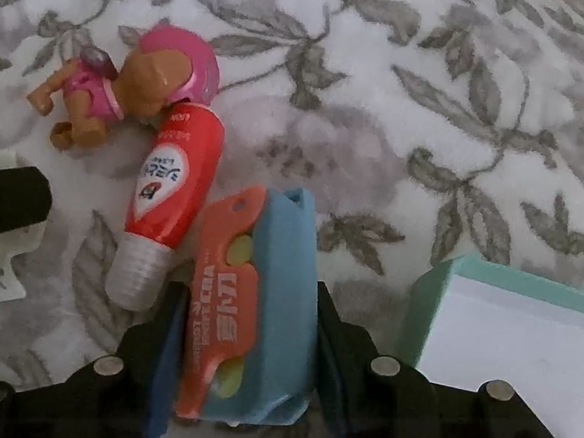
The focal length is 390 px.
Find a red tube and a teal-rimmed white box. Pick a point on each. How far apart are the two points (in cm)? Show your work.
Red tube: at (176, 176), depth ≈ 13.0 cm
Teal-rimmed white box: at (522, 291), depth ≈ 10.7 cm
Difference across the image ≈ 12.6 cm
Depth difference = 13.0 - 10.7 = 2.3 cm
Total distance = √(difference across the image² + depth difference²) = √(12.6² + 2.3²) = 12.8 cm
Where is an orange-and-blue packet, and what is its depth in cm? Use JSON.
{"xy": [250, 334], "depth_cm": 9.3}
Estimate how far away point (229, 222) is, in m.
0.116
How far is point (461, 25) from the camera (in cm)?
18.9
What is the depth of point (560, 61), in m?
0.180
